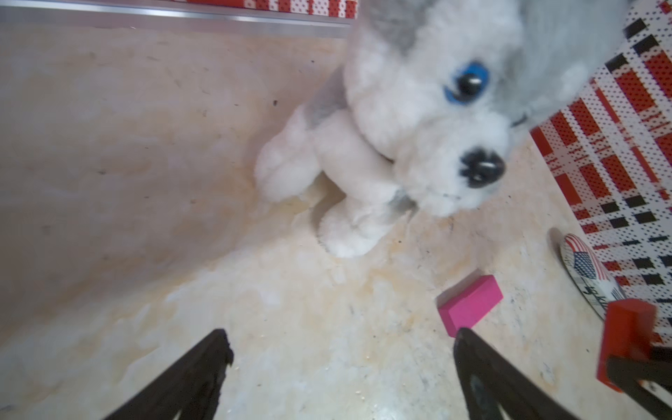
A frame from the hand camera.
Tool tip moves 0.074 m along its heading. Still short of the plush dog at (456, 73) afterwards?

No.

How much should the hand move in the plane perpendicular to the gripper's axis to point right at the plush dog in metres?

Right by 0.04 m / up by 0.09 m.

